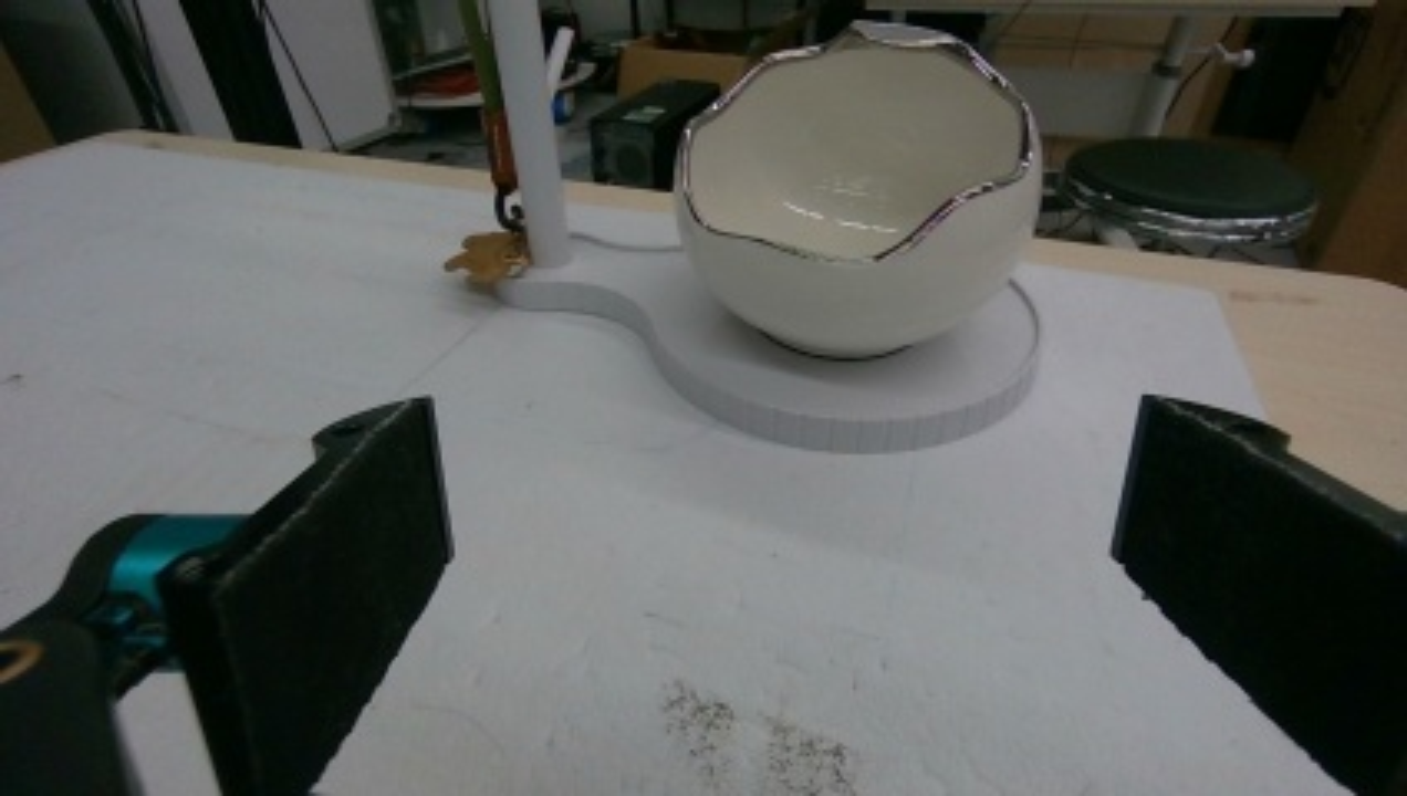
The physical width of the white egg-shaped bowl comes out to 12.5 cm.
The white egg-shaped bowl has a depth from the camera of 31.1 cm.
